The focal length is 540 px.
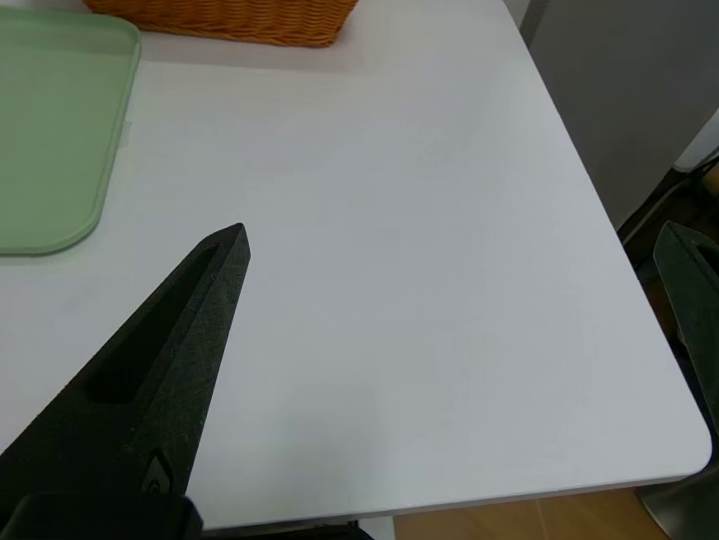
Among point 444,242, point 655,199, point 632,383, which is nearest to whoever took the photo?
point 632,383

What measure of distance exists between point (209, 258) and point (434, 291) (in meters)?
0.28

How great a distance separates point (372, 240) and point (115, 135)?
0.21 metres

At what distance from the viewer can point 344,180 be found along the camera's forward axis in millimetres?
433

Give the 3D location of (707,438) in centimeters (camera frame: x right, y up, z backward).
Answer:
(23.1, -11.1, -33.5)

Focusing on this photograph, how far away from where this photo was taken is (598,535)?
101.2 cm

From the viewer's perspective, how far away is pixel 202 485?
28.9cm

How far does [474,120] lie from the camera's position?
501 millimetres

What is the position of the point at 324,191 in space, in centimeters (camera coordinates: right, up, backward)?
(-2.6, 6.2, -42.3)

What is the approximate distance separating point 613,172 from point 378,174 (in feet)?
2.29

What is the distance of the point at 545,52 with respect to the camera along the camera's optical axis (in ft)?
3.00

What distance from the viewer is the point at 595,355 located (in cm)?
36.3

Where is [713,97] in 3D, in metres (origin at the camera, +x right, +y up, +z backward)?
(0.535, 0.262, -0.758)

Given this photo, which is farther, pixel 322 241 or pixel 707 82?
pixel 707 82

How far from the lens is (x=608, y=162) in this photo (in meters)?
0.95

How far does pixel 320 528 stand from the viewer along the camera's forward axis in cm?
30.1

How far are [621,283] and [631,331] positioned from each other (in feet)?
0.14

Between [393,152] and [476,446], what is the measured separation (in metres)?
0.25

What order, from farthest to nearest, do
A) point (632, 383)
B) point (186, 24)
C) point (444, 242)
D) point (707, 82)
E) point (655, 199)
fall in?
1. point (655, 199)
2. point (707, 82)
3. point (186, 24)
4. point (444, 242)
5. point (632, 383)

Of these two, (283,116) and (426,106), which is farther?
(426,106)

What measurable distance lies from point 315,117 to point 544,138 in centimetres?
21.8

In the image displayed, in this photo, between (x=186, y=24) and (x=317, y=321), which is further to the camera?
(x=186, y=24)

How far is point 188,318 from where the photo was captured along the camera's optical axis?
9.2 cm
